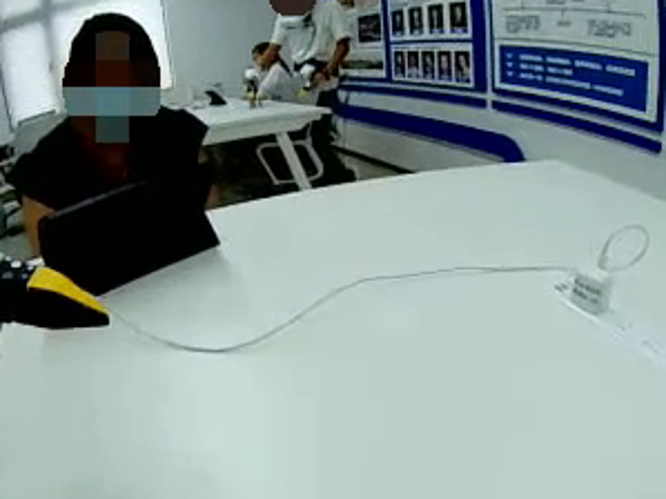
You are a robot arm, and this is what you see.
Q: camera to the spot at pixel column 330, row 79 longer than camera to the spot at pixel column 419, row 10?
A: No
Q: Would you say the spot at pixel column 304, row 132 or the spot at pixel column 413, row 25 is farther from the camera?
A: Farther: the spot at pixel column 413, row 25
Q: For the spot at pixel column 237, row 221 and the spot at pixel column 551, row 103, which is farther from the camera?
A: The spot at pixel column 551, row 103 is further away.
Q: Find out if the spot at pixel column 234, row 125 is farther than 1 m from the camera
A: Yes
